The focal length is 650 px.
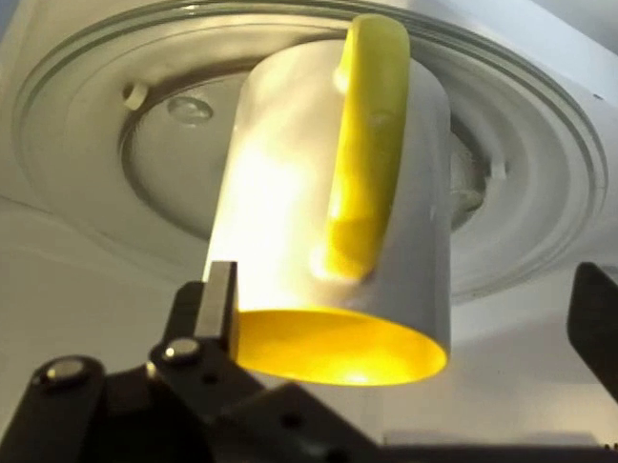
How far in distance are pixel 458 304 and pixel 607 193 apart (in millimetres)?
137

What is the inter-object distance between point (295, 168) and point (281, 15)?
0.188ft

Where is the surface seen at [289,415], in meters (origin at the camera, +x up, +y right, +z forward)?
(-0.026, -0.003, 0.094)

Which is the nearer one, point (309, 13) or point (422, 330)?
point (422, 330)

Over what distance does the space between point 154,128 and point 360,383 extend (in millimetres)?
140

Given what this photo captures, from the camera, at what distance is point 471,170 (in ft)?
0.956

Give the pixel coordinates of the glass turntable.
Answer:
(74,150)

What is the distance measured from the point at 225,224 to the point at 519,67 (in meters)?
0.114

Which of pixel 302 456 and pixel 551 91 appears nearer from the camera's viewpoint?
pixel 302 456

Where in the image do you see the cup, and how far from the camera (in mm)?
(295, 150), 200 mm

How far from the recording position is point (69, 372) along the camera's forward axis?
10.8 centimetres

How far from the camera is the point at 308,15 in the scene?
216 millimetres

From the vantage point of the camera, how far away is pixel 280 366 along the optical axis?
244 millimetres

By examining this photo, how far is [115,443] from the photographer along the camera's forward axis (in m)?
0.110

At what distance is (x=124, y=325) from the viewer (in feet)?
1.407

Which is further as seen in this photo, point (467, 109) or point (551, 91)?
point (467, 109)

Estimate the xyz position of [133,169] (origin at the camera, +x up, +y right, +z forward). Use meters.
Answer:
(0.031, -0.086, 0.317)

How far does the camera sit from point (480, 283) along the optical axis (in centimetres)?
38.1

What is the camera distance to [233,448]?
0.092 metres
